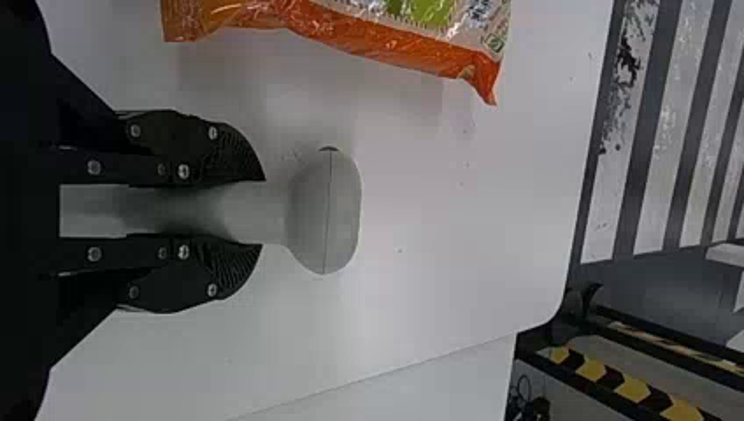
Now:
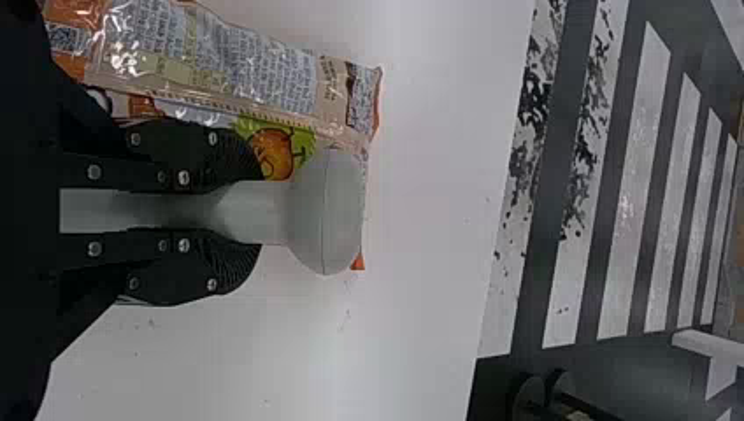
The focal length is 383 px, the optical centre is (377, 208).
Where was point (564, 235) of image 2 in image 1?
[603, 149]
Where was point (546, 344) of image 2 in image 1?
[584, 260]
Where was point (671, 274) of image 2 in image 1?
[709, 188]
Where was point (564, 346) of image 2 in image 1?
[601, 261]
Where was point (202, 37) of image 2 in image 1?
out of view
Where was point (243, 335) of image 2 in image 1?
[379, 178]
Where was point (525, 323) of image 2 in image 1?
hidden
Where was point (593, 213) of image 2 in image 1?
[634, 125]
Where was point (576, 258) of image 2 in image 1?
[615, 174]
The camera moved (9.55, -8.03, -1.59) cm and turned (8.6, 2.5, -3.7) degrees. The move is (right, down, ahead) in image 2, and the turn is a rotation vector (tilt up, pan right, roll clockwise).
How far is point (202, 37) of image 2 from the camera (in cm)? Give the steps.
Match in image 1: out of view, so can't triangulate
Depth by eye ≈ 21.0 cm
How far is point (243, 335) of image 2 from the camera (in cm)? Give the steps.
Match in image 1: (379, 178)
Lens distortion: small
Corrected for the turn = (379, 178) rotated by (-8.6, -2.5, 3.7) degrees = (362, 235)
Parallax in x = 362 - 243 = 119 px
Pixels from centre = 362 - 377 = -15 px
Depth = (focal length · move right - pixels from centre · move ahead) / parallax = (383 · 9.55 - (-15) · (-1.59)) / 119 = (3657.65 - 23.85) / 119 = 3633.8 / 119 = 30.5 cm
